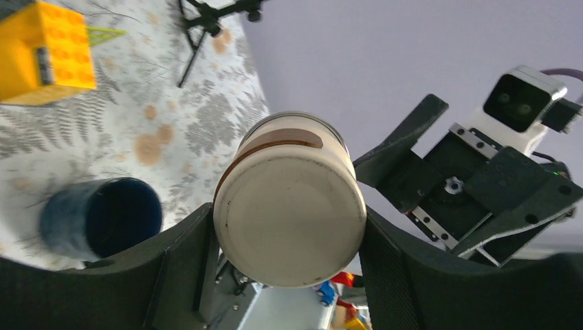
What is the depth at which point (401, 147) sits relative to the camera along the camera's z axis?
25.7cm

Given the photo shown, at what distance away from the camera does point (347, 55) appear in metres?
0.70

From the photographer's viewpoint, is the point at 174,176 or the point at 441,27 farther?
the point at 441,27

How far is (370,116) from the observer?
755 millimetres

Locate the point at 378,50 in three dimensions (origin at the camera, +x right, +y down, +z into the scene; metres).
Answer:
(0.194, -0.267, 0.669)

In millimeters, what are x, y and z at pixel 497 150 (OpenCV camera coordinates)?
(172, -15, 247)

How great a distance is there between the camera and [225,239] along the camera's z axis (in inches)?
4.82

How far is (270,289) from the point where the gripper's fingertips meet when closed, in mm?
616

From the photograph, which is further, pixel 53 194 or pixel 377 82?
pixel 377 82

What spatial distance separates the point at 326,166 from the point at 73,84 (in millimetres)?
245

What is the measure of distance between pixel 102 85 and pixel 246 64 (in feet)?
1.18

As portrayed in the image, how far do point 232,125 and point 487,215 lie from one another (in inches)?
19.18

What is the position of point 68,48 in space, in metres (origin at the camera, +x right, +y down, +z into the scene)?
(-0.185, -0.099, 0.241)

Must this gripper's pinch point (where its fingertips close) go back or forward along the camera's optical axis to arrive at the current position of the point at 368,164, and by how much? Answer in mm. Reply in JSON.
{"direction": "forward", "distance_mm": 88}

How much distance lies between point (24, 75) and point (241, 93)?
403 millimetres

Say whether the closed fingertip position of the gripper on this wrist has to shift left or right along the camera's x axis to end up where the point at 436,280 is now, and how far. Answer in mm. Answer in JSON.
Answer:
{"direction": "right", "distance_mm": 32}

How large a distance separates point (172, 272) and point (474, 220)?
0.819 feet

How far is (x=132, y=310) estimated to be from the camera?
0.206 ft

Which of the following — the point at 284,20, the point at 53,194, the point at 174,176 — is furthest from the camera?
the point at 284,20

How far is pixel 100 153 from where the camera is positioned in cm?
36.3

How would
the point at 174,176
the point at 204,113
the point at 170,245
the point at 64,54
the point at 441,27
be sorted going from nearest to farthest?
the point at 170,245
the point at 64,54
the point at 174,176
the point at 204,113
the point at 441,27

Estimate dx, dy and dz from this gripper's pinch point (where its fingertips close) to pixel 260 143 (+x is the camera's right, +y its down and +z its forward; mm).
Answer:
(-12, -29, -23)

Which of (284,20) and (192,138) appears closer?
(192,138)

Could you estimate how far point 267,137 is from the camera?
13.2cm

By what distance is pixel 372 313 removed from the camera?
0.368 ft

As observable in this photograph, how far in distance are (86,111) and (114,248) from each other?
167mm

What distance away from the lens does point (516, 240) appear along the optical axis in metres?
0.21
